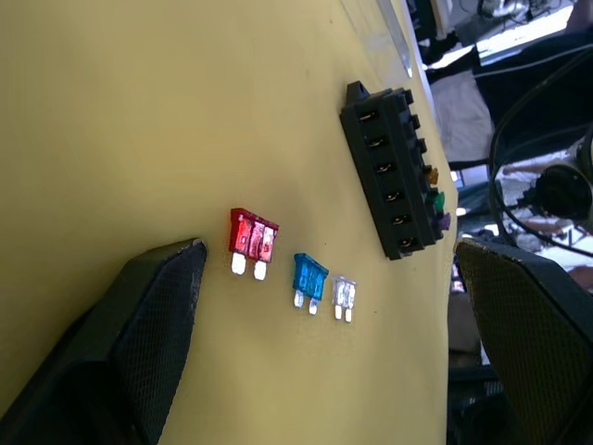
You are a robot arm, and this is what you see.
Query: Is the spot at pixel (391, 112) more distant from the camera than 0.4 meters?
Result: No
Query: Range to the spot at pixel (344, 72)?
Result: Roughly 0.209 meters
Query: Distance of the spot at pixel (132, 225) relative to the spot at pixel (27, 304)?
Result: Roughly 0.025 meters
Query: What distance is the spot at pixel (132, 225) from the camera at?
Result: Roughly 0.080 meters
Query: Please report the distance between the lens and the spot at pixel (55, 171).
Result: Roughly 0.068 meters
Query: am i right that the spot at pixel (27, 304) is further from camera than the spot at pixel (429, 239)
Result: No
